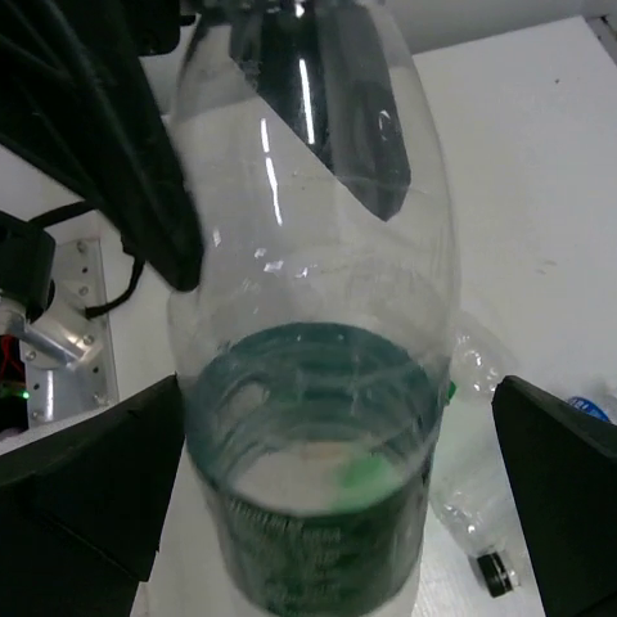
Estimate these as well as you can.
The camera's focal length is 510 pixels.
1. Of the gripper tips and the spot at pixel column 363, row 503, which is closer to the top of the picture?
The gripper tips are nearer the top of the picture than the spot at pixel column 363, row 503.
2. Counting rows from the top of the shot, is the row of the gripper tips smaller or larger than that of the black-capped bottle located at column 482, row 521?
The row number is smaller for the gripper tips.
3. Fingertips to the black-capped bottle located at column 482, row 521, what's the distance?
I estimate 36.9cm.
